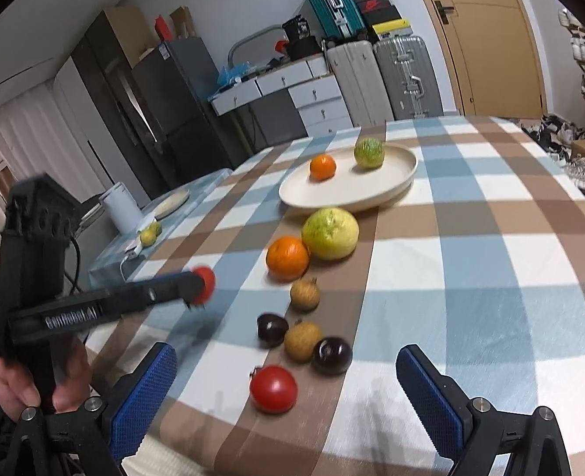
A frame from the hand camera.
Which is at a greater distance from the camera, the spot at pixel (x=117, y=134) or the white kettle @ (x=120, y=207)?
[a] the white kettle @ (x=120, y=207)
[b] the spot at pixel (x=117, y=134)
b

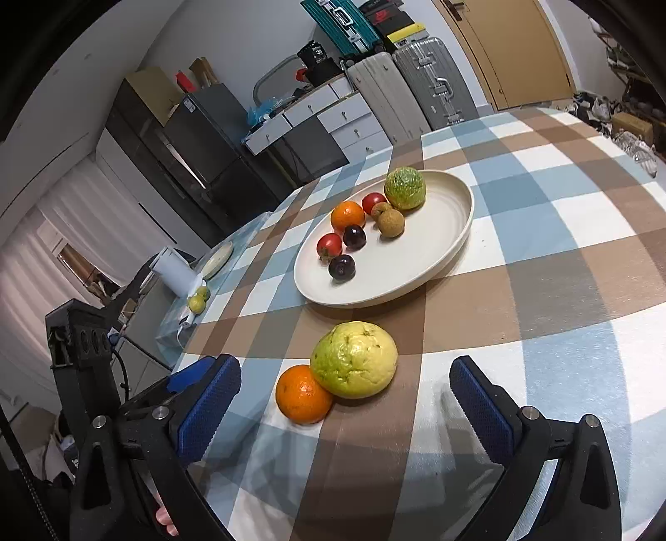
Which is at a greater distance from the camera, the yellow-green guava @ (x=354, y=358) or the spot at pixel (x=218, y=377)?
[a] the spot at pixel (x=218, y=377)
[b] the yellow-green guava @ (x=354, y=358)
b

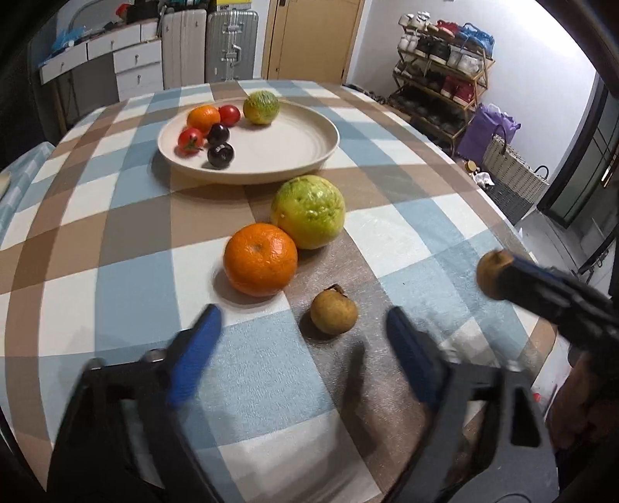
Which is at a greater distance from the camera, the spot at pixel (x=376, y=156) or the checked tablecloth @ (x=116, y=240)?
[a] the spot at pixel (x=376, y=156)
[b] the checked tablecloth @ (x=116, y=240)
a

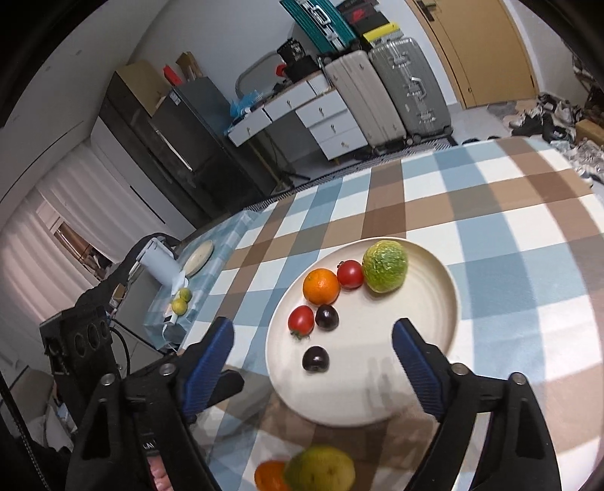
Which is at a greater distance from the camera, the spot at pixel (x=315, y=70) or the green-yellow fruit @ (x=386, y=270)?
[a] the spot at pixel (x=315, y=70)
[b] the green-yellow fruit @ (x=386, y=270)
a

